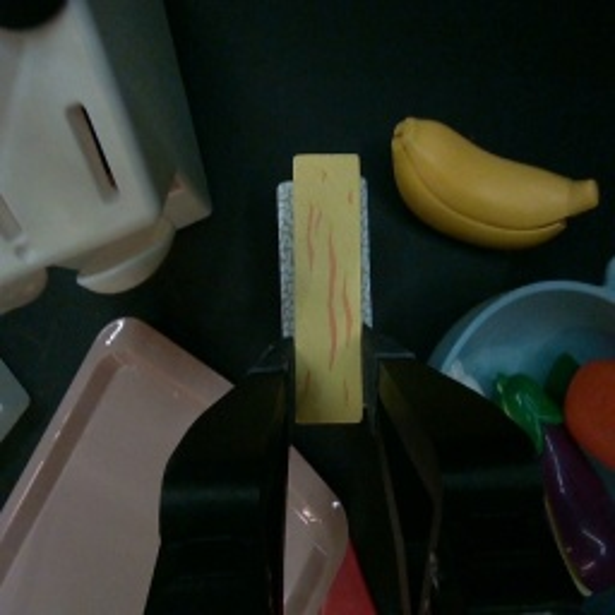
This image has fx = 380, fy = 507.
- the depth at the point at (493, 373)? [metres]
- Approximately 0.185 meters
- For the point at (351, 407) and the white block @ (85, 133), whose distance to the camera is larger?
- The point at (351, 407)
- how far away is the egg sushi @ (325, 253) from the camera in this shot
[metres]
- Approximately 0.126 meters
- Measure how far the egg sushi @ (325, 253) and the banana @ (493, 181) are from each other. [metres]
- Approximately 0.091 meters
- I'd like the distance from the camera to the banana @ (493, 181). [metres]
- Approximately 0.167 meters
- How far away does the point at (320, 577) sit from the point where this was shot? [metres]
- Approximately 0.177 meters
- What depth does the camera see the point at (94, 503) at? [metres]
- Approximately 0.178 meters
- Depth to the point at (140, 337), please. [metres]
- Approximately 0.176 meters
